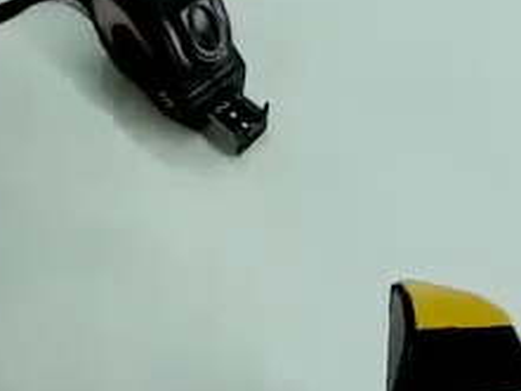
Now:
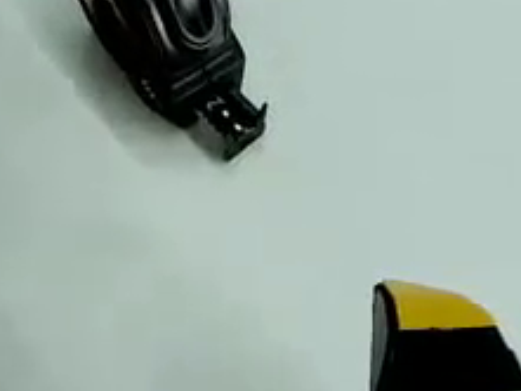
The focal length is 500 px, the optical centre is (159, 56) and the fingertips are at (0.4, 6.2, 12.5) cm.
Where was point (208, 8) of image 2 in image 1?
[215, 26]
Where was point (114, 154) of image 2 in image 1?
[132, 159]
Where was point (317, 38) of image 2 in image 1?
[304, 46]
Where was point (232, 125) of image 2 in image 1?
[240, 124]
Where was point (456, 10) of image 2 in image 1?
[422, 11]
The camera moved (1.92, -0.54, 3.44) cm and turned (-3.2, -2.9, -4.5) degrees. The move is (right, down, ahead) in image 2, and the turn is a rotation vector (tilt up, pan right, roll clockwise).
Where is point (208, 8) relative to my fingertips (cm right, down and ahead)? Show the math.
Same point in image 1: (215, 26)
Lens distortion: small
Without the rotation = (215, 26) rotated by (3.2, 2.9, 4.5) degrees = (244, 3)
Shift in x = 244 - 208 = 36 px
Pixels from centre = 244 - 159 = 85 px
Depth = (focal length · move right - pixels from centre · move ahead) / shift = (500 · 1.92 - 85 · 3.44) / 36 = (960 - 292.4) / 36 = 667.6 / 36 = 18.5 cm
Right of the camera = (x - centre x) · depth / focal length = (208 - 159) · 18.5 / 500 = 1.8 cm
Down from the camera = (y - centre y) · depth / focal length = (8 - 56) · 18.5 / 500 = -1.8 cm
From the fingertips = (right, down, depth) - fingertips = (1.8, -1.8, 18.5) - (0.4, 6.2, 12.5) = (1.4, -8.0, 6.0) cm
Would closing now pinch that exact spot? no
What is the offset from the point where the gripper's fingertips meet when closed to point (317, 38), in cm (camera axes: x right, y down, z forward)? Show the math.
Same point in image 1: (304, 46)
Lens distortion: too large to triangulate
Depth ≈ 25.1 cm
Right of the camera ≈ 8.2 cm
Down from the camera ≈ -0.9 cm
From the fingertips = (right, down, depth) - fingertips = (8.2, -0.9, 25.1) - (0.4, 6.2, 12.5) = (7.8, -7.1, 12.6) cm
Would closing now pinch that exact spot? no
